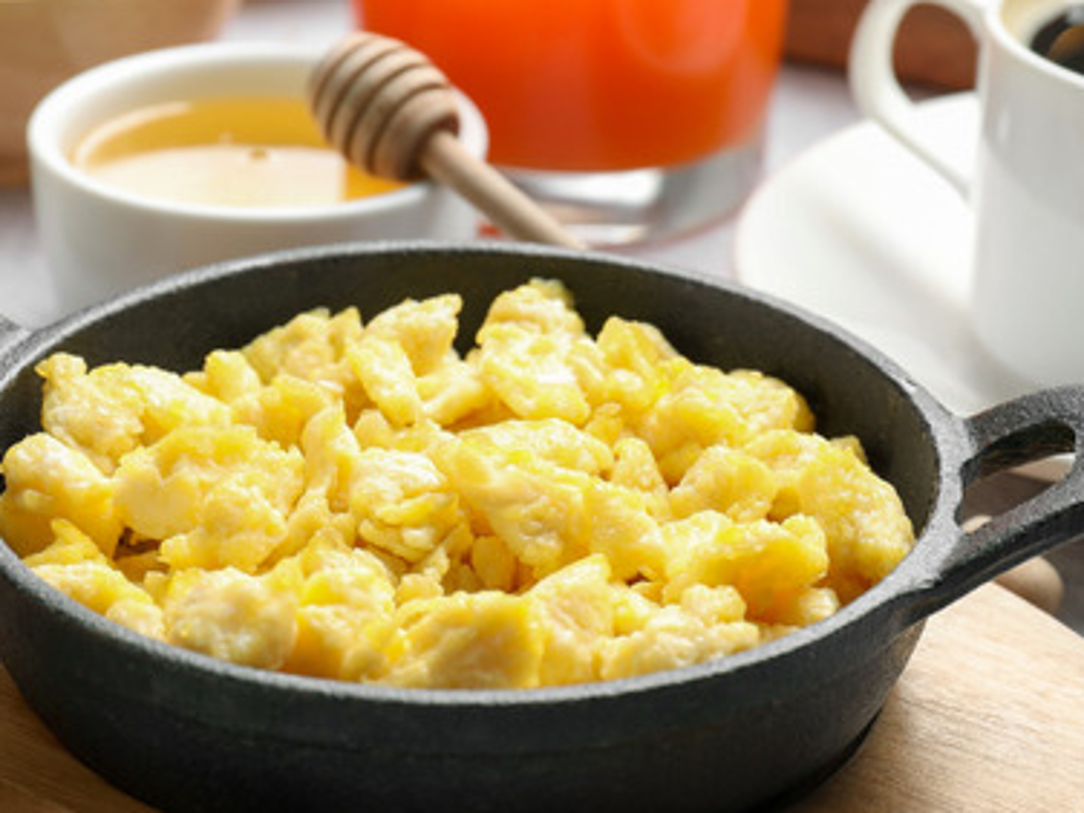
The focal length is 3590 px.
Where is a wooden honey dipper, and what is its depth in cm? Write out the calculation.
Position in the image: (413, 131)
Edge pixels: (321, 59), (580, 249)
Size in pixels = sqrt((580 - 321)**2 + (249 - 59)**2) = 321 px
Real size ~ 6.2 cm
Distance = focal length * real size / size in pixels = 3590 * 6.2 / 321 = 69.3 cm
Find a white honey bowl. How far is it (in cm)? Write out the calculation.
Position in the image: (197, 232)
Edge pixels: (36, 180), (480, 151)
Size in pixels = sqrt((480 - 36)**2 + (180 - 151)**2) = 445 px
Real size ~ 8.5 cm
Distance = focal length * real size / size in pixels = 3590 * 8.5 / 445 = 68.6 cm
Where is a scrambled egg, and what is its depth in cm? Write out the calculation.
Position in the image: (451, 497)
Edge pixels: (10, 488), (909, 523)
Size in pixels = sqrt((909 - 10)**2 + (523 - 488)**2) = 900 px
Real size ~ 13.9 cm
Distance = focal length * real size / size in pixels = 3590 * 13.9 / 900 = 55.4 cm
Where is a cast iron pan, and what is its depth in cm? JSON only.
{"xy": [462, 739], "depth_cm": 50.8}
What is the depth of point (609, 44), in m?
0.741
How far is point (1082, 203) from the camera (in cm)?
64.1
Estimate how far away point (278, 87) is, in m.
0.742
